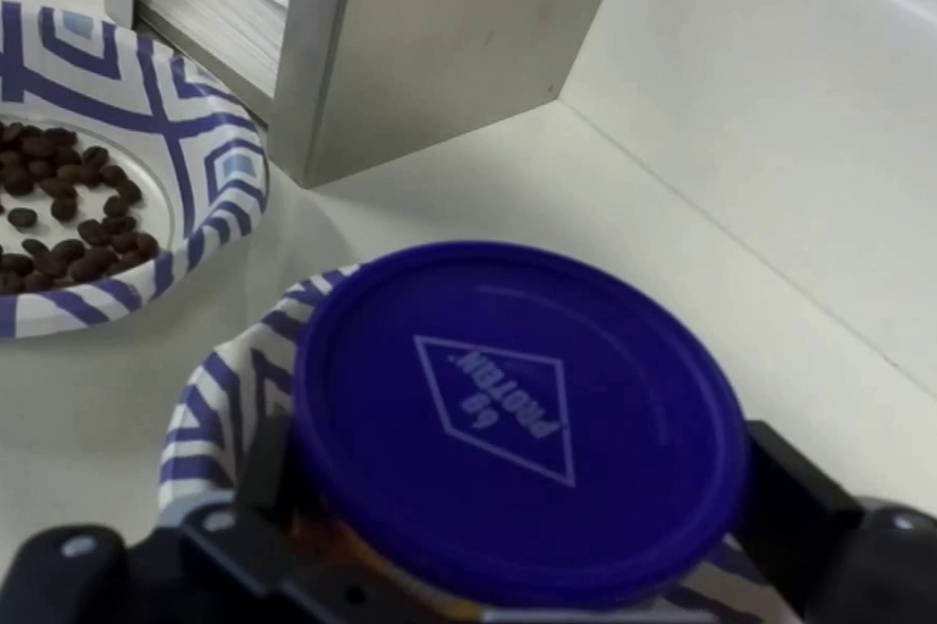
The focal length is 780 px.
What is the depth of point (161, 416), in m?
0.210
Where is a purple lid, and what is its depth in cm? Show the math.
Location: (519, 436)
Endpoints: (295, 424), (742, 424)
Size in pixels = 742 - 295 = 447 px
Physical size: about 8.3 cm
Distance from the camera = focal length * physical size / size in pixels = 780 * 8.3 / 447 = 14.5 cm
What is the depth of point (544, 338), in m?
0.160
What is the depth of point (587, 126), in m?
0.378
